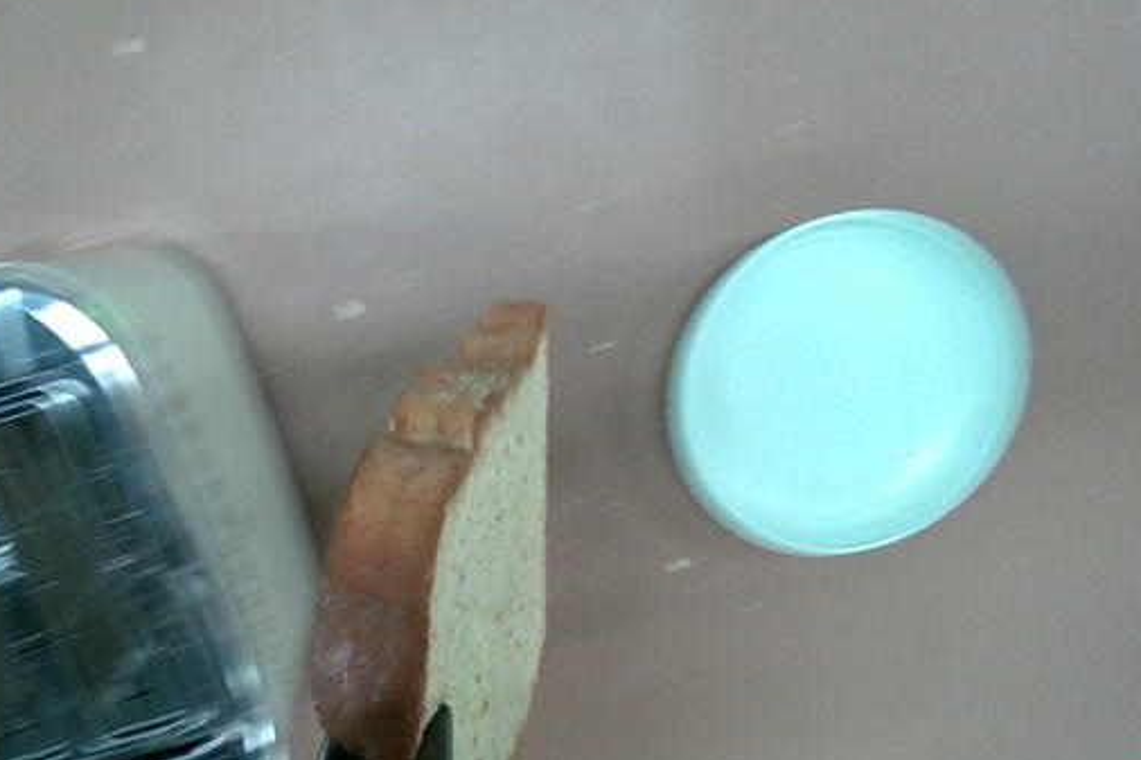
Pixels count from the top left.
To pick up the mint-green plate, how wide is it across, in mm? Number only.
Answer:
212
